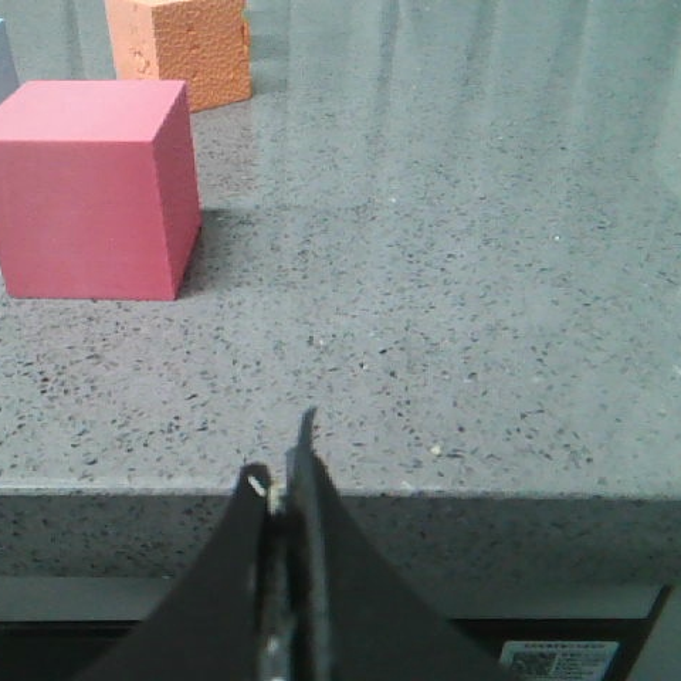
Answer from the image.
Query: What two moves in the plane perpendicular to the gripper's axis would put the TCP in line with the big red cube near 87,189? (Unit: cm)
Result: The gripper should go 6.4 centimeters to the left and 3.2 centimeters up.
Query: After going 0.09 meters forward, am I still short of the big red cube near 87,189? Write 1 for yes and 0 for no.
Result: 1
